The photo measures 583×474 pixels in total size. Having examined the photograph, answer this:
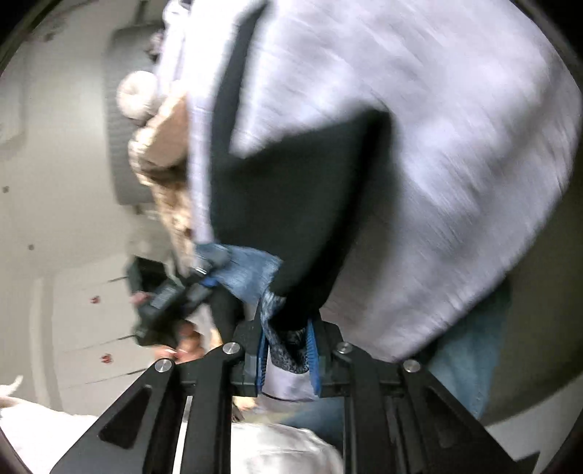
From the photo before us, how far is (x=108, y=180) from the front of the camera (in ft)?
4.936

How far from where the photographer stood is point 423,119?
102 millimetres

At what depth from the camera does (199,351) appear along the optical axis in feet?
0.869

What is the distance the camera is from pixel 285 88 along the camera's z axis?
0.581 feet

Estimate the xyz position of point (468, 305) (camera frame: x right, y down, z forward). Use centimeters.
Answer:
(14.2, 4.4, 12.8)

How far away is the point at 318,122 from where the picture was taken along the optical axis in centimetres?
17.0

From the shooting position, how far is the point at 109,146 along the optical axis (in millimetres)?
1259

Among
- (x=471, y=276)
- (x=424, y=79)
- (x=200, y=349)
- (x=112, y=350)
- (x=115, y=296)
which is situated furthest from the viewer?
(x=115, y=296)

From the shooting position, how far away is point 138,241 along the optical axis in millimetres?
2078

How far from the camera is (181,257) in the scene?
106.4 cm

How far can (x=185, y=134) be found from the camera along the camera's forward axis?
0.473 metres

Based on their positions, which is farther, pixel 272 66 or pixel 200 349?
pixel 200 349

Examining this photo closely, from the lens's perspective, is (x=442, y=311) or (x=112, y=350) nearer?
(x=442, y=311)

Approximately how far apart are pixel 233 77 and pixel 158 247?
2473 mm

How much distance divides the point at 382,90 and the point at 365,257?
5.08 inches

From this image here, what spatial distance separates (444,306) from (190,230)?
0.726 metres

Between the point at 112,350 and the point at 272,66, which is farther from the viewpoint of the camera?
the point at 112,350

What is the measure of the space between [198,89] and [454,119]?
438mm

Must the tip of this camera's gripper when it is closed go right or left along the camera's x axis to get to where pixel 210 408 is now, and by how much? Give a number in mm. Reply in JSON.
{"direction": "left", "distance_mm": 24}

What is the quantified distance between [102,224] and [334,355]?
104.00 inches

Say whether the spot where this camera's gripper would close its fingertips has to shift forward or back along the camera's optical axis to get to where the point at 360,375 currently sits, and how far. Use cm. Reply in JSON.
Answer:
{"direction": "back", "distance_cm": 6.2}

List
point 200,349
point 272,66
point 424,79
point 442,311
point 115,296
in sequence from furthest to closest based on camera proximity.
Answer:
point 115,296
point 200,349
point 272,66
point 442,311
point 424,79

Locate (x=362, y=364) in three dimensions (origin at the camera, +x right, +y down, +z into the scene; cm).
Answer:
(2.8, 4.3, 7.2)

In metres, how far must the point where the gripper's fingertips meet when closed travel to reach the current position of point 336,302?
0.097

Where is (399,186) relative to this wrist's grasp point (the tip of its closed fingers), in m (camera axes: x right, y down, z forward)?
(0.075, -0.078, 0.004)

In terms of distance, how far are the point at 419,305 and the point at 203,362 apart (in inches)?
6.04

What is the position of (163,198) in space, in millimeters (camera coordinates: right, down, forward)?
(-426, -172, 674)
